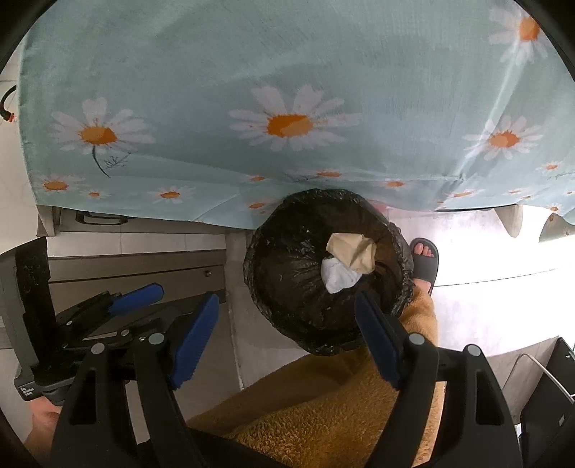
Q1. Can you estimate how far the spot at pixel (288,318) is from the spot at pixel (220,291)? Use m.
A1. 0.784 meters.

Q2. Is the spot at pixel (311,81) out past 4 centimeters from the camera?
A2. Yes.

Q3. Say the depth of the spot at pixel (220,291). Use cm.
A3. 105.2 centimeters.

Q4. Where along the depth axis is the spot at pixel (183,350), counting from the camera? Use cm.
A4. 7.1 centimeters.

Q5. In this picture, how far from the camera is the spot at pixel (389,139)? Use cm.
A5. 10.3 centimeters.

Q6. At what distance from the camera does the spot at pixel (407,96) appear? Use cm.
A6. 6.3 centimeters.

